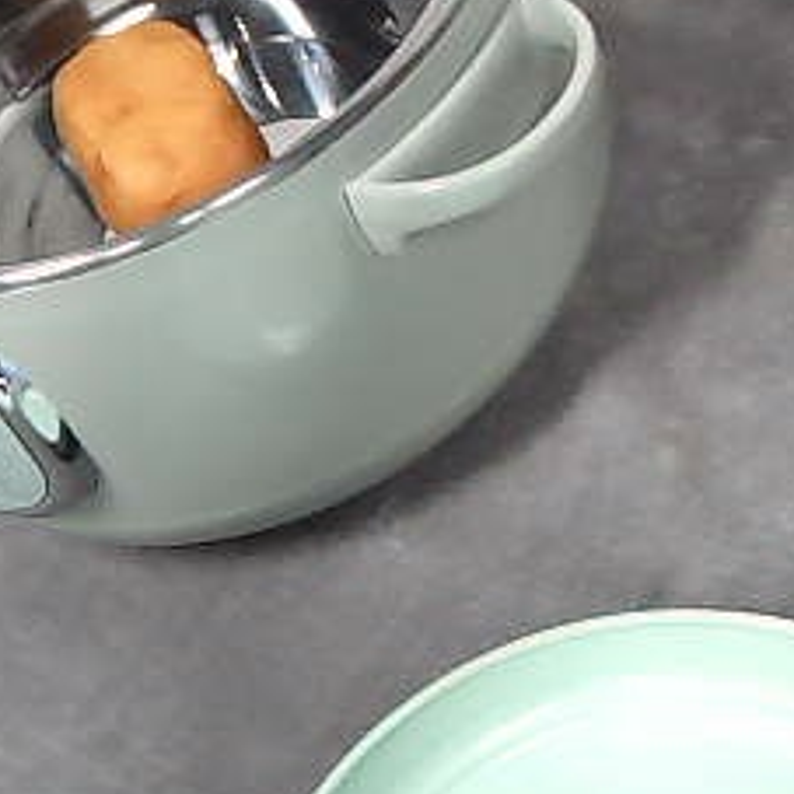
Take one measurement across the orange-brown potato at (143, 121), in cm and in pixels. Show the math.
True size ≈ 4.7 cm
Endpoints: (75, 156), (222, 82)
Size in pixels = sqrt((222 - 75)^2 + (156 - 82)^2) = 165 px
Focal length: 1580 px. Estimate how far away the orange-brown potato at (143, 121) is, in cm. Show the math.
Distance from the camera = focal length * true size / size in pixels = 1580 * 4.7 / 165 = 45.0 cm
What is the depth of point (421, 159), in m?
0.370
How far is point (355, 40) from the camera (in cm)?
52.0
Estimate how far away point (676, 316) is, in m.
0.463
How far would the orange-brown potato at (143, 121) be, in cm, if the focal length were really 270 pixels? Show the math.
Distance from the camera = focal length * true size / size in pixels = 270 * 4.7 / 165 = 7.7 cm
